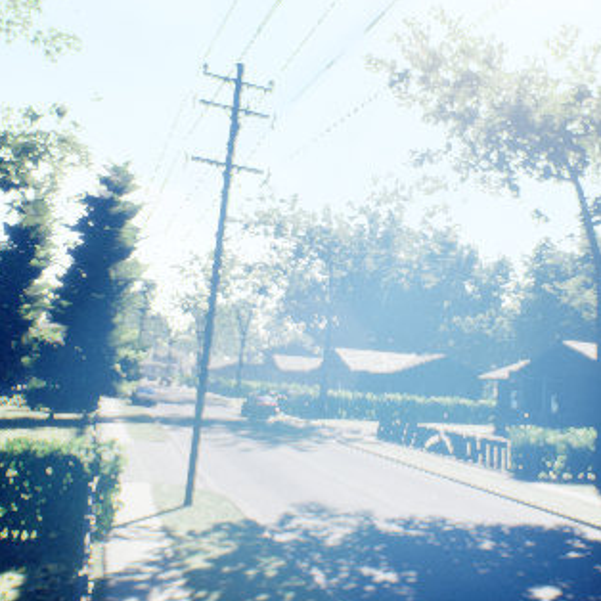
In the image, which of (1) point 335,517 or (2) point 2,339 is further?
(2) point 2,339

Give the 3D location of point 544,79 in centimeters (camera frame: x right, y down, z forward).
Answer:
(1076, -969, 2495)

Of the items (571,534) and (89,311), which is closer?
(571,534)

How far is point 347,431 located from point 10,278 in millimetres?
40817

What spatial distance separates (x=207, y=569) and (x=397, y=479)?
41.6 ft

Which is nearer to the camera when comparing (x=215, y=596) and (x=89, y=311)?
(x=215, y=596)

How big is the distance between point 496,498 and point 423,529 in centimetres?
580

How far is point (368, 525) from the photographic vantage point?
597 inches

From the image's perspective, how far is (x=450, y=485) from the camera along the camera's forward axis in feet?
71.8

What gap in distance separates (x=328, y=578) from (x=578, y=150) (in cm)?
2311

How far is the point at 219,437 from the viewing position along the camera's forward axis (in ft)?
110

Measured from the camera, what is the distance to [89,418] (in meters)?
40.6

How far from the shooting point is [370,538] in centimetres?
1392

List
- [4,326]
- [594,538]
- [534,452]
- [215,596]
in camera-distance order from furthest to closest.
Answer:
[4,326] → [534,452] → [594,538] → [215,596]

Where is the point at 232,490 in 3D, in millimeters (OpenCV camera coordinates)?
(-1796, 5372, 18617)

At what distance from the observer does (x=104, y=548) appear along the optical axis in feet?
39.5

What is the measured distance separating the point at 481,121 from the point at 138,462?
21868 mm

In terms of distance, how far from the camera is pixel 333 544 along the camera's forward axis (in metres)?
13.4

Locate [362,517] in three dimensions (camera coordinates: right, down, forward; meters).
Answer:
(1.69, 5.38, 15.97)

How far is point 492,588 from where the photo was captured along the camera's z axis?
35.6ft

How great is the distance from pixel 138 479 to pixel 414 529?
8.72 m

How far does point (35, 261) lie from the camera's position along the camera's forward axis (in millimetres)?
62975

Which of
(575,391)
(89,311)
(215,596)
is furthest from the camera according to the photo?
(575,391)
